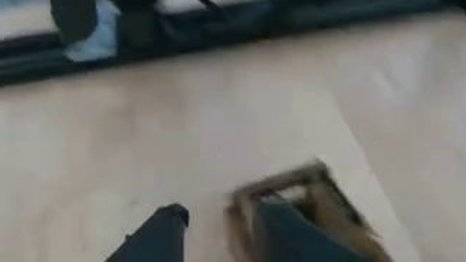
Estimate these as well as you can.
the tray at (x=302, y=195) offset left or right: right 0.07 m
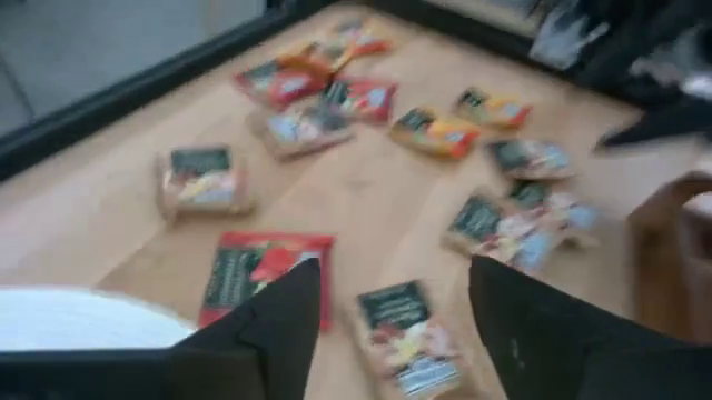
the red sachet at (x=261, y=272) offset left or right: left 0.07 m
